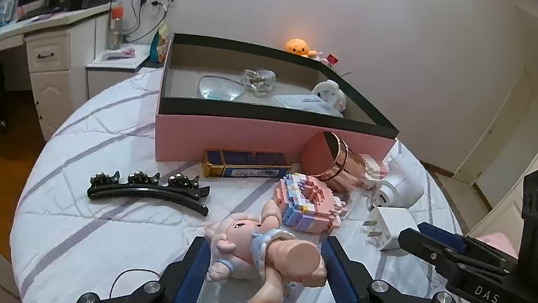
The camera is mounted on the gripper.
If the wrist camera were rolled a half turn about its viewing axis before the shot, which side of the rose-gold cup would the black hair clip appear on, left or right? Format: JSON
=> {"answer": "right"}
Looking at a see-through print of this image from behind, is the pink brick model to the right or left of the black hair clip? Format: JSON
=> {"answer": "left"}
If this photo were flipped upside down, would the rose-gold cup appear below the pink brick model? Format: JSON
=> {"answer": "yes"}
